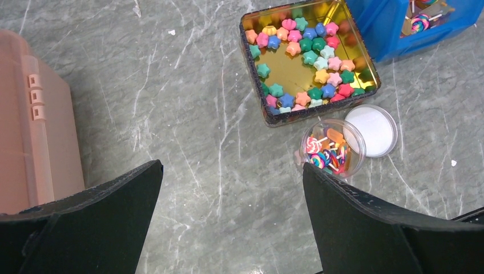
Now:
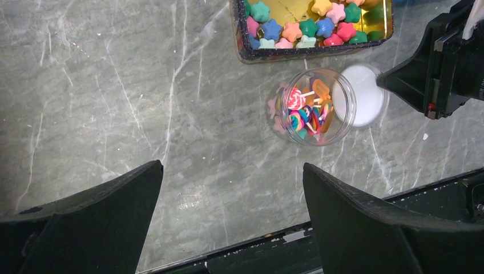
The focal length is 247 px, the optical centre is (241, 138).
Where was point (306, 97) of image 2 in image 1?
[322, 142]
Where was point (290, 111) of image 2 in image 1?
[310, 155]
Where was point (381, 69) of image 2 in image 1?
[387, 112]
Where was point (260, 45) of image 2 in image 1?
[280, 112]
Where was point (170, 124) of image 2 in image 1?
[221, 181]
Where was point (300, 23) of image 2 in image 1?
[308, 91]
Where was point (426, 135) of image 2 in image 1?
[453, 161]
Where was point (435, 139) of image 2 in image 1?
[465, 164]
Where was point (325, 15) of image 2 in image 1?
[326, 82]
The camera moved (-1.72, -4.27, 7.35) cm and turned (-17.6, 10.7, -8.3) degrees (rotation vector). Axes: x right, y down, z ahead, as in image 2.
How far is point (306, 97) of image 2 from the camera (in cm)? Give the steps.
Same point in image 1: (322, 142)
Lens distortion: small
Without the rotation = (322, 142) rotated by (17.6, -10.7, 8.3) degrees = (279, 74)
Disparity in x = 279 − 306 = -27 px
Pixels from centre = 279 − 241 = 38 px
Depth = (focal length × move right − pixels from centre × move ahead) ÷ disparity = (247 × (-1.72) − 38 × 7.35) ÷ (-27) = (-424.84 − 279.3) ÷ (-27) = -704.14 ÷ (-27) = 26.1 cm
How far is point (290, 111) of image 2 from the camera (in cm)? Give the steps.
Same point in image 1: (310, 155)
Lens distortion: small
Without the rotation = (310, 155) rotated by (17.6, -10.7, 8.3) degrees = (265, 85)
Disparity in y = 85 − 111 = -26 px
Pixels from centre = 85 − 138 = -53 px
Depth = (focal length × move down − pixels from centre × move ahead) ÷ disparity = (247 × (-4.27) − (-53) × 7.35) ÷ (-26) = (-1054.69 − (-389.55)) ÷ (-26) = -665.14 ÷ (-26) = 25.6 cm
